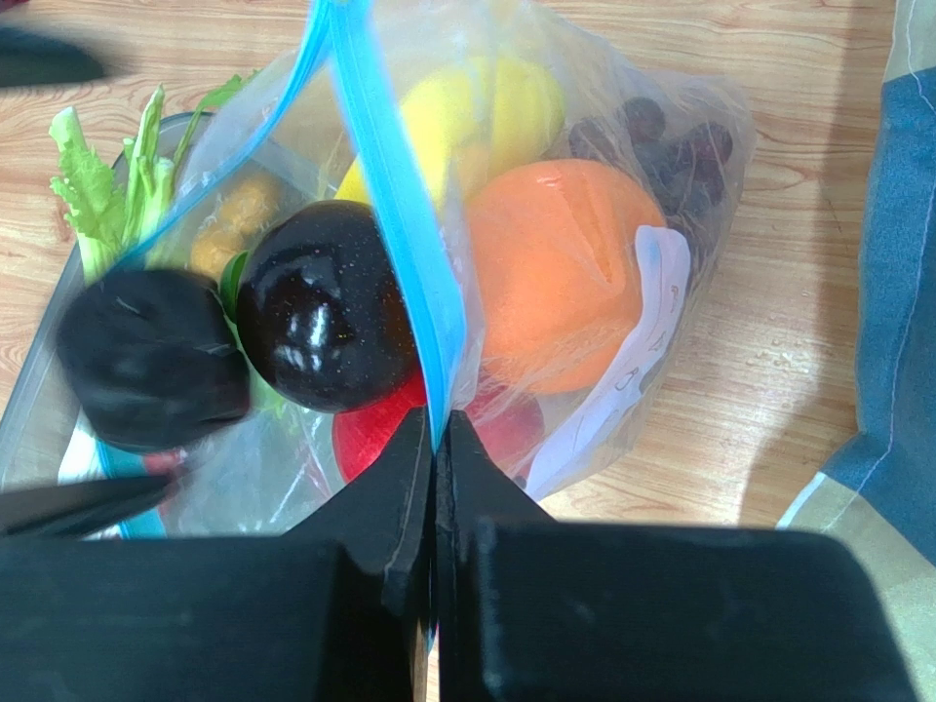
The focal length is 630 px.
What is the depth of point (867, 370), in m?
0.24
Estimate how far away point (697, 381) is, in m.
0.32
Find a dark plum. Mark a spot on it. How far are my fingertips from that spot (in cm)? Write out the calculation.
Where the fingertips would meet: pixel (430, 421), depth ≈ 14.9 cm
Dark plum: pixel (327, 339), depth ≈ 18.3 cm
Forward = object depth − fingertip depth = 18.3 − 14.9 = 3.4 cm
Right of the fingertips ≈ -3.0 cm
Down from the fingertips ≈ -2.0 cm
Straight-line distance = √(forward² + right² + down²) = √(3.4² + (-3.0)² + (-2.0)²) = 5.0 cm
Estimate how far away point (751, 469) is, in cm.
31.7
